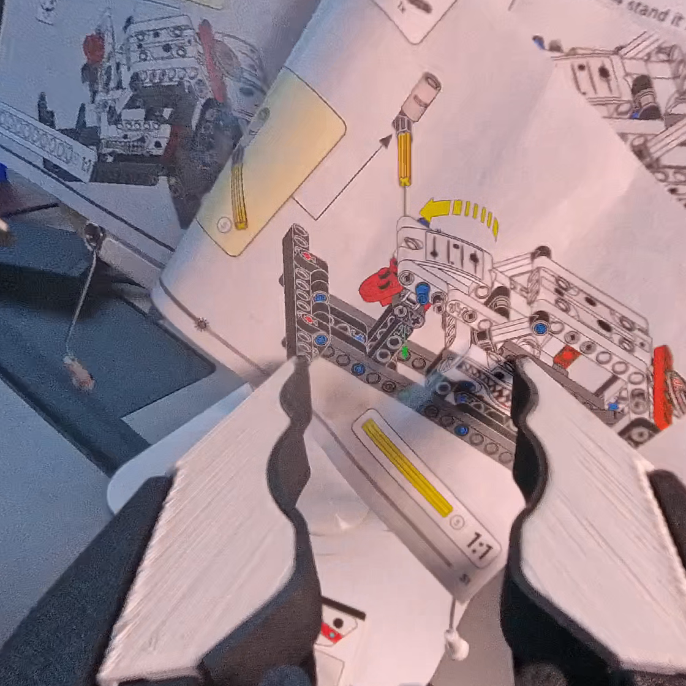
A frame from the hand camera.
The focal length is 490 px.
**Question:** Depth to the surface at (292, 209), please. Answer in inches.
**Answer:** 6.4 inches

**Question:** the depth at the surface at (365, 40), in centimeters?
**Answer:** 15.5 centimeters

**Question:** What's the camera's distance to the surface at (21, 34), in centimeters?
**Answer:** 26.6 centimeters

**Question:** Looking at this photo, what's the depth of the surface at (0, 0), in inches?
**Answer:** 142.4 inches

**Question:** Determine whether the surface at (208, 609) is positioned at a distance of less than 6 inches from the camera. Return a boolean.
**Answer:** True

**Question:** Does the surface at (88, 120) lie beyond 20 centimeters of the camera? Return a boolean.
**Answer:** True

